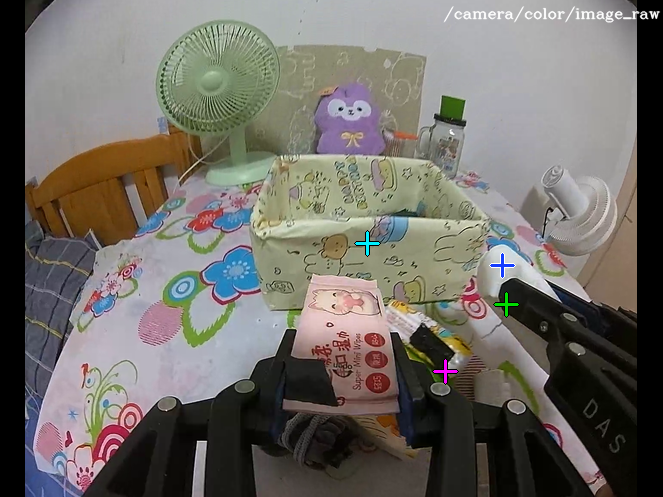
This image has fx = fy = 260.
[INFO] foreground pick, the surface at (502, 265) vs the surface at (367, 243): the surface at (502, 265)
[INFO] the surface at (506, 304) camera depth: 0.114 m
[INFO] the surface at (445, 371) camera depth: 0.156 m
